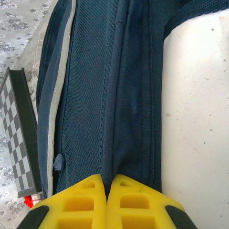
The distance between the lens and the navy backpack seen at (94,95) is 9.9 cm.
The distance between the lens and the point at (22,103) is 49.8 cm.
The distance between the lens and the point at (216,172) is 8.1 cm.
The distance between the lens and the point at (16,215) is 62.2 cm.
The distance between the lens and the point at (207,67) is 8.4 cm.
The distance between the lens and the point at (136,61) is 9.7 cm.
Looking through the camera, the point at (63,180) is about 11.2 cm away.
